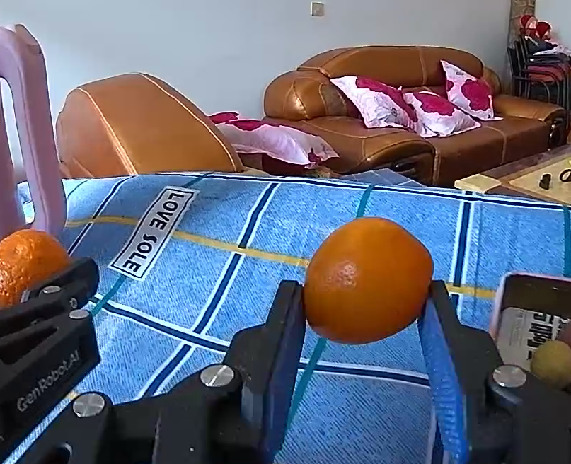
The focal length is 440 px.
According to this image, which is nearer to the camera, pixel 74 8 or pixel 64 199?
pixel 64 199

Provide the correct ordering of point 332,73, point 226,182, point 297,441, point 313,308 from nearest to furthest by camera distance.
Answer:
point 313,308 → point 297,441 → point 226,182 → point 332,73

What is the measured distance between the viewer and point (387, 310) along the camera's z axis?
10.7 centimetres

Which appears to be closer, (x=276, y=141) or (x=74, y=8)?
(x=276, y=141)

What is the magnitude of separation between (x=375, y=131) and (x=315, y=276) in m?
1.970

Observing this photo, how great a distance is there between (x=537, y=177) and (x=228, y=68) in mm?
1692

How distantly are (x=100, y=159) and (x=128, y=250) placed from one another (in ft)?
2.963

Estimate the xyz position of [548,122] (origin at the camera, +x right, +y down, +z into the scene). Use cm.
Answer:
(188.0, -76.6, 264.2)

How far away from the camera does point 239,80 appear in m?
2.346

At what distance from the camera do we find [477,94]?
8.753 feet

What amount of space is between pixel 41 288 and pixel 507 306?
25.5cm

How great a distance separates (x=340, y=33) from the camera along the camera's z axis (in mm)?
2577

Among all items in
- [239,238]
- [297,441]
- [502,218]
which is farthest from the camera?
[239,238]

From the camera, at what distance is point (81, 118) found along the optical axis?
4.010 feet

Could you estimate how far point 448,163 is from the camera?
6.689ft

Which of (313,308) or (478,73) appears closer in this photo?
(313,308)

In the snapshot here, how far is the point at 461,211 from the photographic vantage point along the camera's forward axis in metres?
0.296

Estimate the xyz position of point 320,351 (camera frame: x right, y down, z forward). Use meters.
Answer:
(0.019, 0.072, 0.256)

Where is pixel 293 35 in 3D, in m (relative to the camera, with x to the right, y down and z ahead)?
(0.025, -1.163, 2.414)

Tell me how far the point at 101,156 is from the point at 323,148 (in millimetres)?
807

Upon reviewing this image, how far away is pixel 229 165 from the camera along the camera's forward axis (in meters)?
1.026

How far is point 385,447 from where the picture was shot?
187 mm

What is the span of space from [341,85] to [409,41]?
1.067 meters
